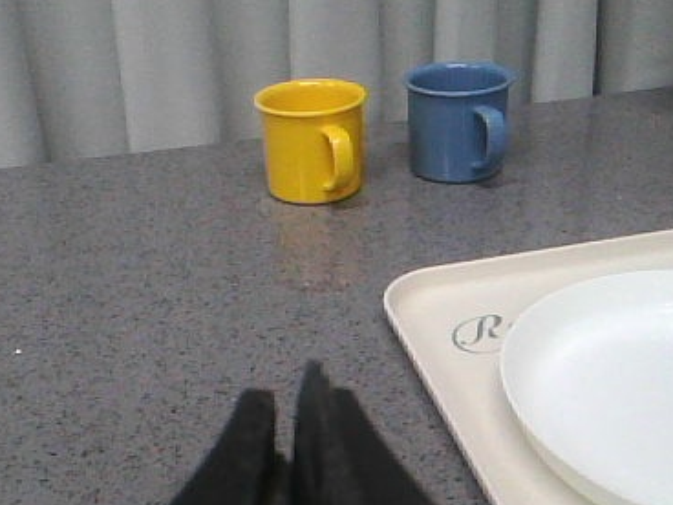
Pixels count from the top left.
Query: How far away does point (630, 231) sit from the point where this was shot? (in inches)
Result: 22.2 inches.
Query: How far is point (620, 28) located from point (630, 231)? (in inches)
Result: 11.8 inches.
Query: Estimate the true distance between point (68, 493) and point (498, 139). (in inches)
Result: 14.5 inches.
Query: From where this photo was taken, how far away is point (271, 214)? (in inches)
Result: 24.1 inches.
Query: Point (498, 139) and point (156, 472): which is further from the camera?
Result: Point (498, 139).
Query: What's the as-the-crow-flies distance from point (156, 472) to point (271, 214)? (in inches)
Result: 10.5 inches.
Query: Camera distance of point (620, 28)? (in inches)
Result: 31.3 inches.
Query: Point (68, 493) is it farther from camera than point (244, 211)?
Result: No.
